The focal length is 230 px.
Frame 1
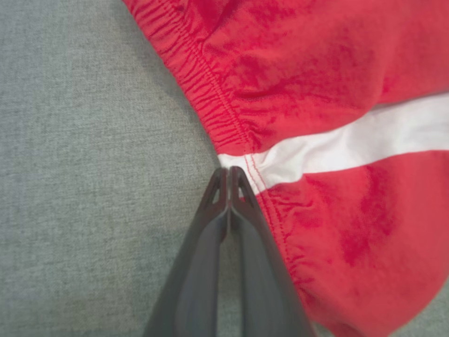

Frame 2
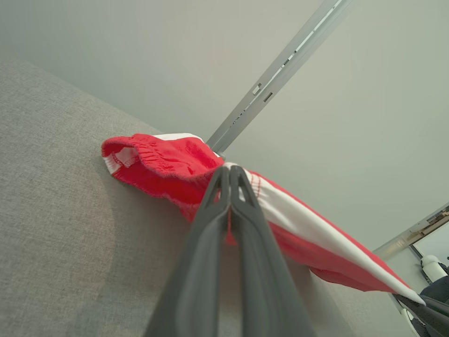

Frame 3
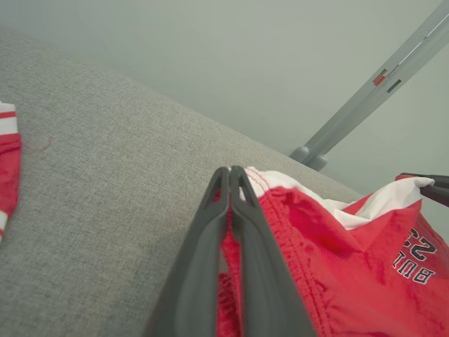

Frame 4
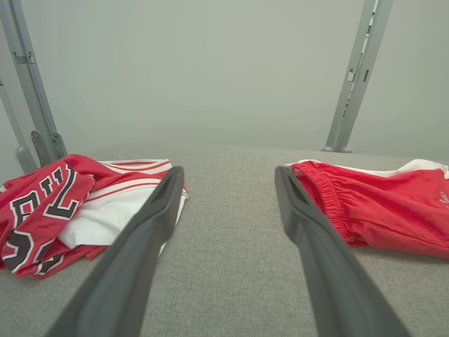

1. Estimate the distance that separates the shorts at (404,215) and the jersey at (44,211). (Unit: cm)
approximately 36.7 centimeters
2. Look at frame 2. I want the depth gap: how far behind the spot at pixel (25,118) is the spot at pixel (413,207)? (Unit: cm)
approximately 90.3 centimeters
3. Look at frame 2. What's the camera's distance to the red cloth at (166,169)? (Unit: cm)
approximately 20.6 centimeters
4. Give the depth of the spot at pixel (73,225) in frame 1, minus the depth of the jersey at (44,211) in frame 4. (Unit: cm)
-10.6 centimeters
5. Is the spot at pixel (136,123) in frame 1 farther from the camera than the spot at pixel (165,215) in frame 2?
no
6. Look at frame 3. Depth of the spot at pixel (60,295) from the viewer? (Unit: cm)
approximately 11.1 centimeters
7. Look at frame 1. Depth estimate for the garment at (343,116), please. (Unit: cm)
approximately 11.6 centimeters
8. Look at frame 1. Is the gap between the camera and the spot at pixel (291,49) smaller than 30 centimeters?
yes
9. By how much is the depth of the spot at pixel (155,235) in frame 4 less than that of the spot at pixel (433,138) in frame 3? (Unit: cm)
51.2 centimeters
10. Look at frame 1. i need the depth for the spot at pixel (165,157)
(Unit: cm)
approximately 11.5 centimeters
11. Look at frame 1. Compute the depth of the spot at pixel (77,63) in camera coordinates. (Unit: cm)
approximately 12.3 centimeters
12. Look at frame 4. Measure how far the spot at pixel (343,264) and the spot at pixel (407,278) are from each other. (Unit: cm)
approximately 23.7 centimeters
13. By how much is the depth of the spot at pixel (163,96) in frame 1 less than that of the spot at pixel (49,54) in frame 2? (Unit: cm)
39.9 centimeters
